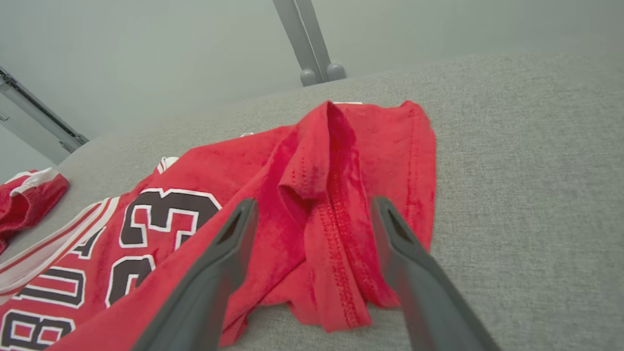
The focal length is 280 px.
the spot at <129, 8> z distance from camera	63.7 cm
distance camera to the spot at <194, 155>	20.3 cm
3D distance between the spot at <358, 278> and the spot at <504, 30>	58.6 cm
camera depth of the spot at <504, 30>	51.4 cm
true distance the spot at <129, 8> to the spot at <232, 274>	80.1 cm
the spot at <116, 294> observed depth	18.1 cm
